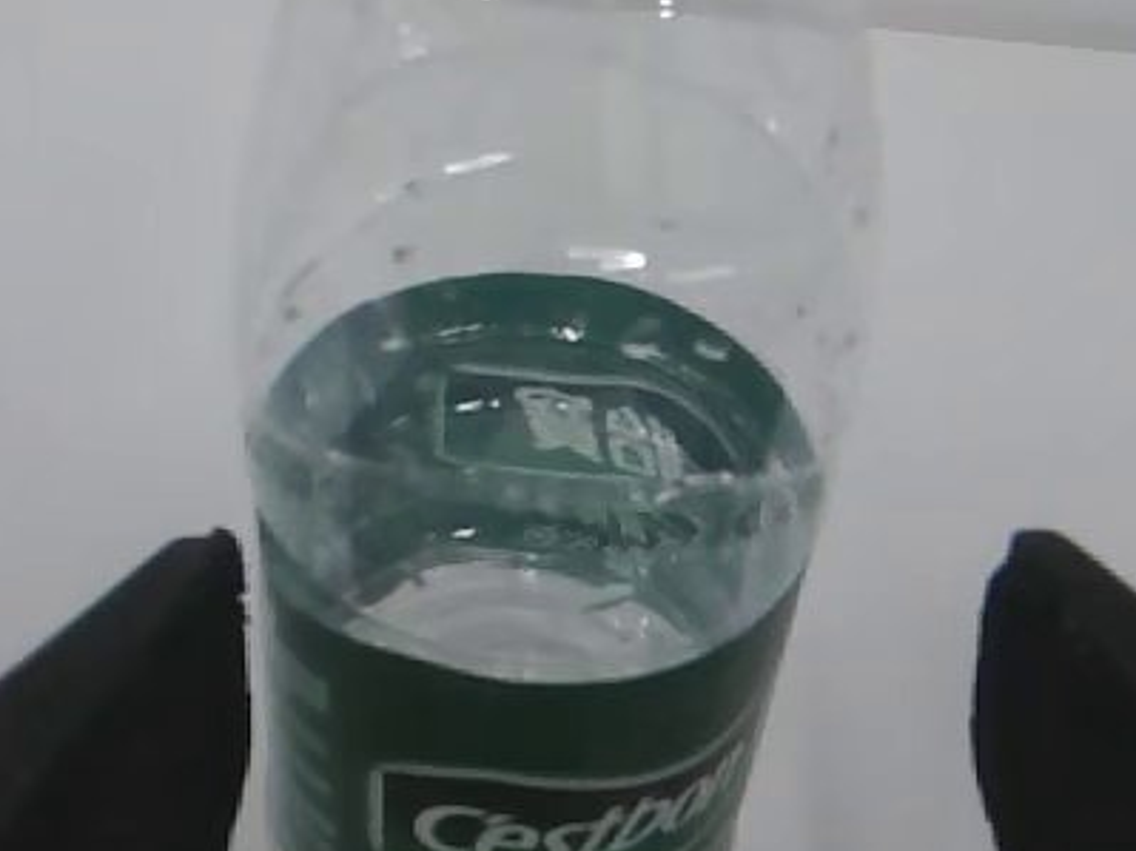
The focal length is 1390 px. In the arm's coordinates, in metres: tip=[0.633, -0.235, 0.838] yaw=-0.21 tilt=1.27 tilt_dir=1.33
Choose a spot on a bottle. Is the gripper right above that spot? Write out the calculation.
Bottle: at (562, 186)
Where the gripper would land: (596, 644)
Offset right in the image ≈ 0.004 m
Offset up in the image ≈ 0.189 m
Image right, in the arm's axes = (cos(yaw), sin(yaw)) = (cos(-0.21), sin(-0.21)) = (0.978, -0.208)
Image up, in the arm's axes = (-sin(yaw), cos(yaw)) = (0.208, 0.978)
Move = offset right × image right + offset up × image up = 0.004 × (0.978, -0.208) + 0.189 × (0.208, 0.978) = (0.043, 0.184) m
Goal = tip + move = (0.633, -0.235) + (0.043, 0.184) = (0.676, -0.051) m
Distance to move = √(0.043² + 0.184²) = 0.189 m
Lined up (within 0.02 m)? 0.189 ≥ 0.02, so no
